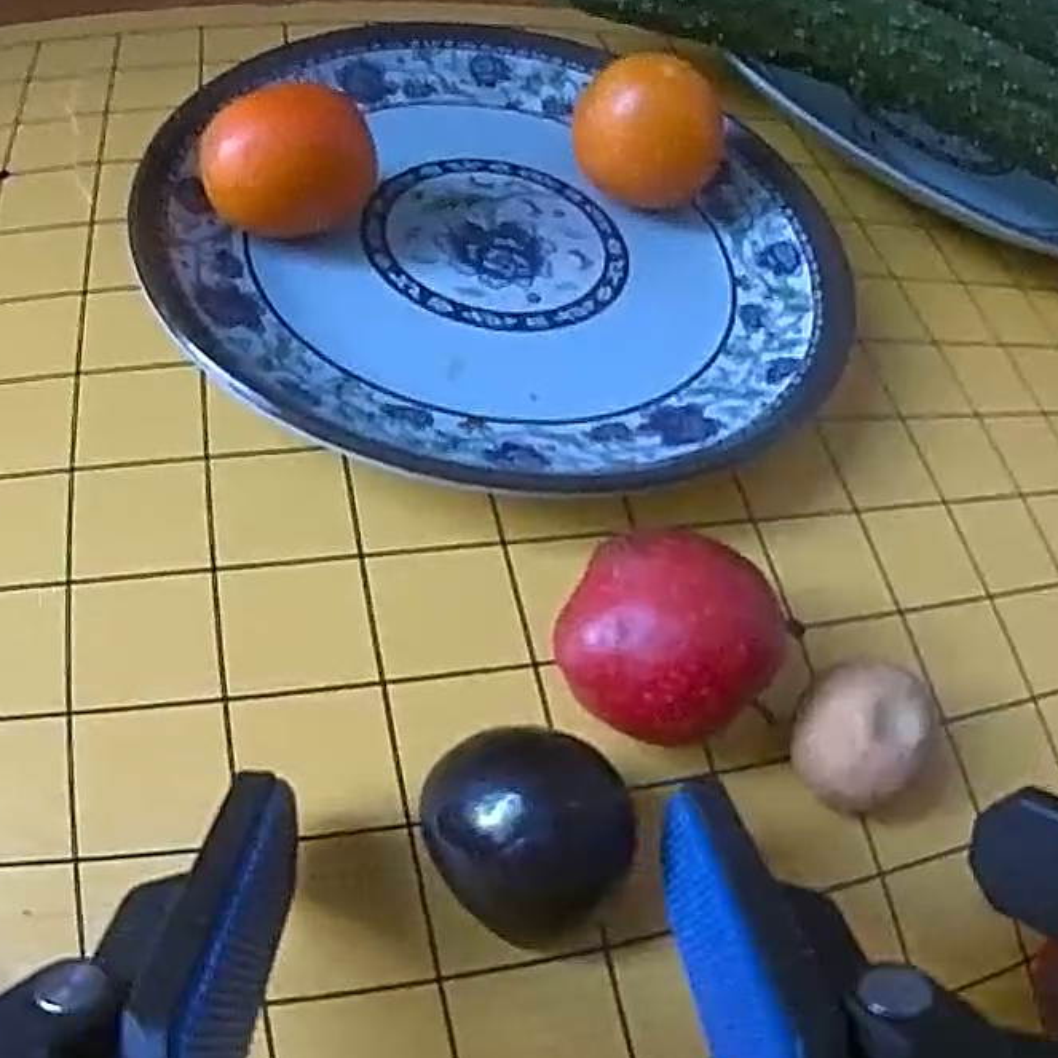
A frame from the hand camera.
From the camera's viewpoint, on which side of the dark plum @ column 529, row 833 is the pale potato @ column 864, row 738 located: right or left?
Right
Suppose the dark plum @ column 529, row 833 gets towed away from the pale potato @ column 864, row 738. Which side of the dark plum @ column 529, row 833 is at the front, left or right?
Left
